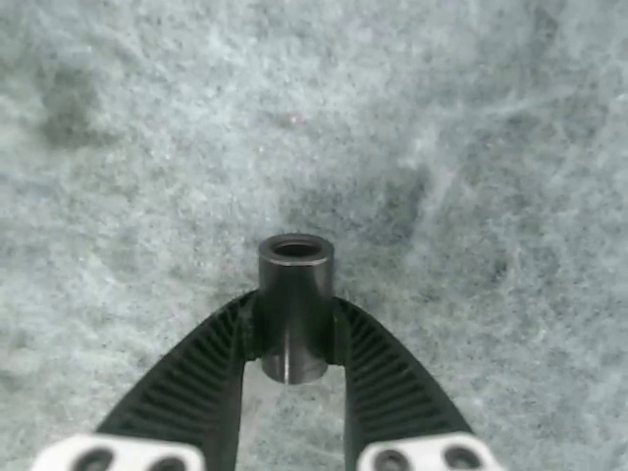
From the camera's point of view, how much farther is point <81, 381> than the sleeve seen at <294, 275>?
3.0cm
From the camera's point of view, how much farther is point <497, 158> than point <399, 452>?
5.4cm
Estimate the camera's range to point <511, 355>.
13.9cm
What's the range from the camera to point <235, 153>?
12.6cm
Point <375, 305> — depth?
13.5cm
